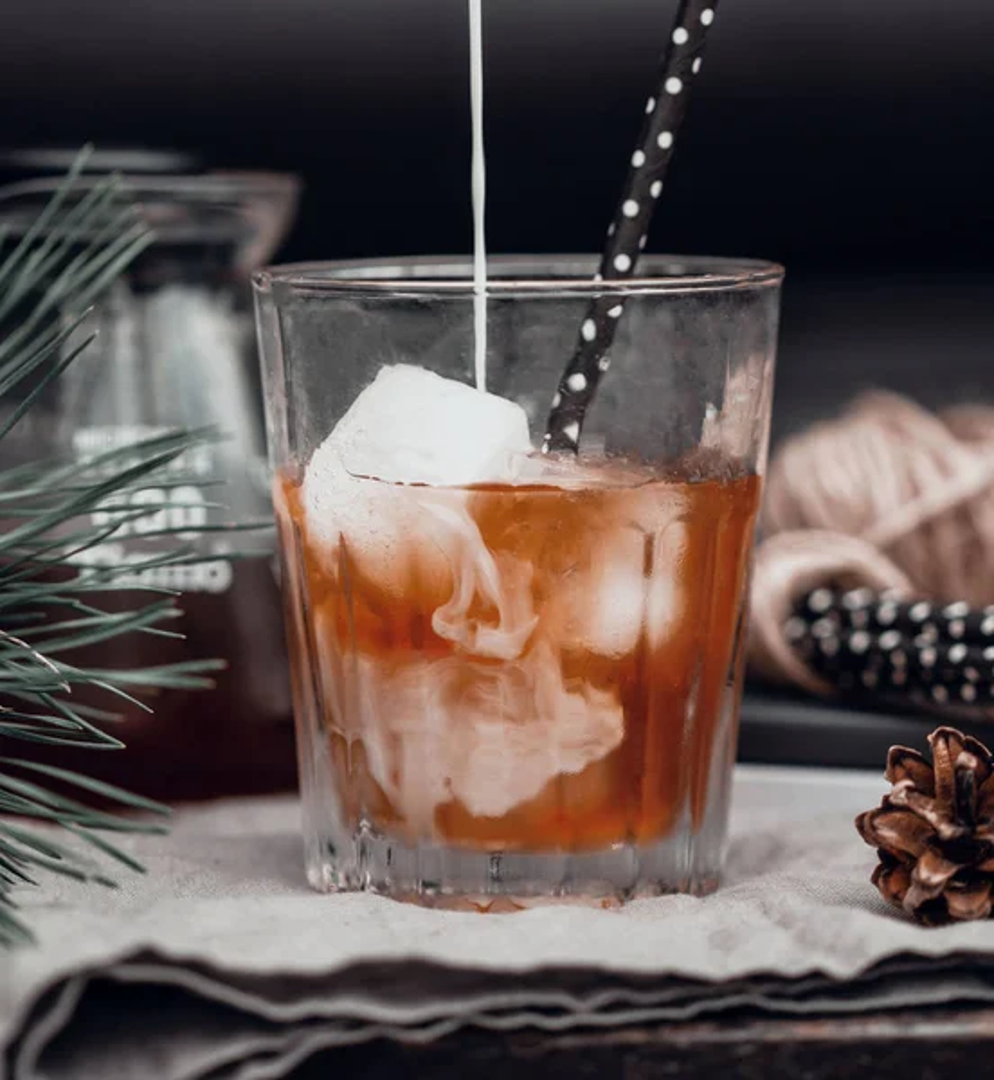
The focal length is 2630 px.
Please, the length of the glass base?

6.3 cm

How far does the camera sit from the glass rim?

44.9 cm

Determine the length of the faceted glass tumbler.

9.9 cm

Width of the faceted glass tumbler please.

7.0 cm

Longest side of the glass rim — how long?

8.6 cm

Work out how far the glass base is from the camera's viewpoint.

39.9 cm

